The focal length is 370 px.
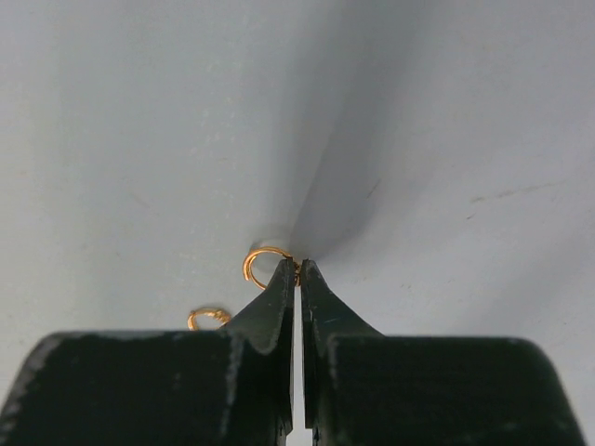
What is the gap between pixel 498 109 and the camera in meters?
0.11

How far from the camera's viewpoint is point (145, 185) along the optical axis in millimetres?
136

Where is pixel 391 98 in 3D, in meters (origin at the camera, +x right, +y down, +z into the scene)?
(0.028, -0.040, 0.114)

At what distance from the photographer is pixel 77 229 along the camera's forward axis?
14.9cm

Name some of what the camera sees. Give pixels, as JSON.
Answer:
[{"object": "small gold ring", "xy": [262, 259]}]

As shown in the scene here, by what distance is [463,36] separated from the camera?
103 millimetres

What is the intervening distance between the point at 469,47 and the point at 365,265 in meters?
0.09

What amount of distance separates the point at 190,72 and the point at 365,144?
0.199ft

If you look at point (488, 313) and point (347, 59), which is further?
point (488, 313)

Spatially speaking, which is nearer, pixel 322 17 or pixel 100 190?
pixel 322 17

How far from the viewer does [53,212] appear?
14.4 cm

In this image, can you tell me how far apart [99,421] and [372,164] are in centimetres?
11.2

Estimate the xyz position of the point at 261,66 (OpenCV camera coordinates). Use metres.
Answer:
(-0.012, -0.048, 0.110)

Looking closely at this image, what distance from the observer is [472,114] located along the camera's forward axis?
116mm

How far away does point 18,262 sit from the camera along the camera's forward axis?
0.16 metres

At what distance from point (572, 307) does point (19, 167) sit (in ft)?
0.77

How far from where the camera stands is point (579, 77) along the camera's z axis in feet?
0.35
